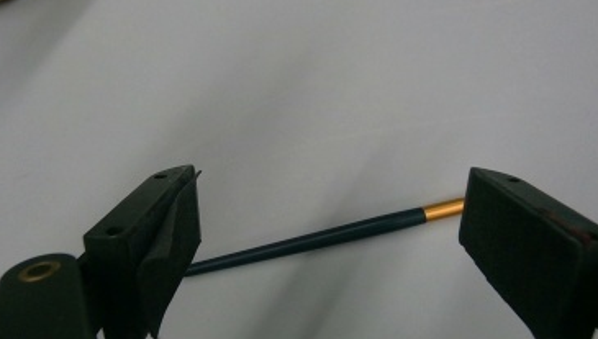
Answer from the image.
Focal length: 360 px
Prompt: What distance is point (577,233) from the camera at? (Unit: mm)
Response: 65mm

Prompt: Is the thin dark stick at pixel (308,239) nearer than 70mm to the camera or not? (Y/N)
Response: N

Prompt: Find the depth of point (94,38). (Unit: mm)
Response: 180mm

Prompt: Give me the depth of point (22,25). (Unit: mm)
Response: 183mm

Prompt: Estimate depth: point (507,248). (Unit: mm)
Response: 81mm

